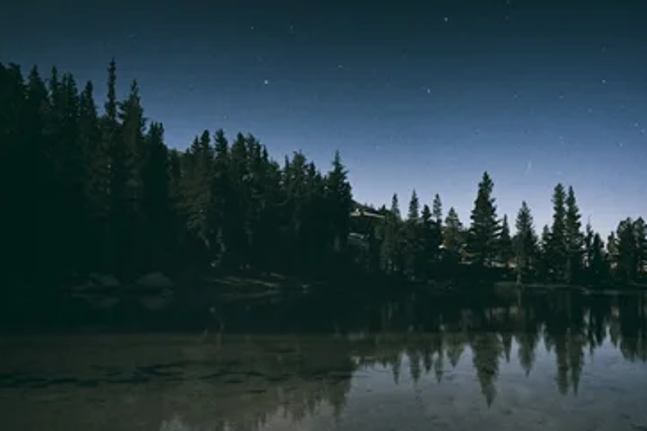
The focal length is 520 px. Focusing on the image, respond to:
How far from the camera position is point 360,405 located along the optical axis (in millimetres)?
13337

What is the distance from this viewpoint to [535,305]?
5111 cm

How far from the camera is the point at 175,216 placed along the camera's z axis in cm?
7976

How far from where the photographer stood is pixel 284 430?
11.4 m

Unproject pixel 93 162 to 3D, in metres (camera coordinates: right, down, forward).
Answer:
(-28.36, -6.55, 71.40)

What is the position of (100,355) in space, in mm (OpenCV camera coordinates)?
(-8451, 5467, 21819)

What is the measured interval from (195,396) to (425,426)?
6.47 m

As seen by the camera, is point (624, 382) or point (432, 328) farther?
point (432, 328)

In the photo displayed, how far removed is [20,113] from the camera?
6695cm

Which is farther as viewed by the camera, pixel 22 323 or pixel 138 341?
pixel 22 323

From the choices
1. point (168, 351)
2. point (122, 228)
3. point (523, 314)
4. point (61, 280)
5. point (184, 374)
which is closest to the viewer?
point (184, 374)

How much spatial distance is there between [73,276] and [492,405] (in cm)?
5616

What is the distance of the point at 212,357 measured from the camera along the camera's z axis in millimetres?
21205

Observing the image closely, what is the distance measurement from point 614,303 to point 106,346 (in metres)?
52.3

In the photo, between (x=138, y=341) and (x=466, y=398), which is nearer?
(x=466, y=398)

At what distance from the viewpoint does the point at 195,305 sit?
163 feet

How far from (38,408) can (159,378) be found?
151 inches

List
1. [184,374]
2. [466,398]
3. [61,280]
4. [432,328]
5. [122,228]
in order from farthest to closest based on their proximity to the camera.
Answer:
[122,228], [61,280], [432,328], [184,374], [466,398]

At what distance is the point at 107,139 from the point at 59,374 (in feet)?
202

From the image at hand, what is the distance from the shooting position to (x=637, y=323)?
33.4m

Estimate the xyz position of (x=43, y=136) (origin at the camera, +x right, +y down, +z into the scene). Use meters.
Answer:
(-32.05, -9.19, 67.06)

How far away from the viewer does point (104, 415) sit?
13.0m

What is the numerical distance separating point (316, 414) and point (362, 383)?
3529 mm
